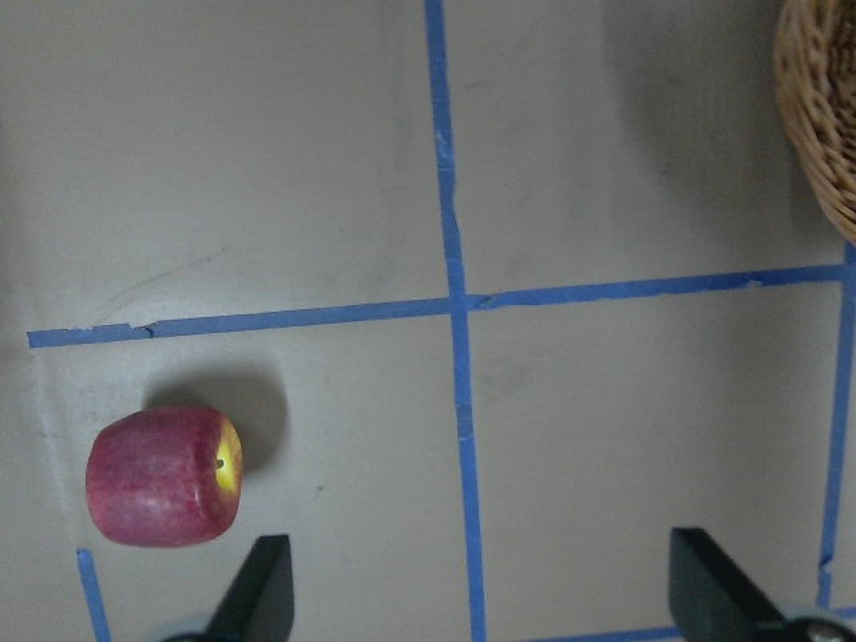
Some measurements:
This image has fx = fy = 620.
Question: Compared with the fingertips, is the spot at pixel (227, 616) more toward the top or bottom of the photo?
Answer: Bottom

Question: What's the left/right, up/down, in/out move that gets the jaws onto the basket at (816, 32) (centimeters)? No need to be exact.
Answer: Right: 16 centimeters, up: 17 centimeters, forward: 13 centimeters

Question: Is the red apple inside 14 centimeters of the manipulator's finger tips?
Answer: No

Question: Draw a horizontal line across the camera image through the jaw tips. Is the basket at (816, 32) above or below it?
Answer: Above

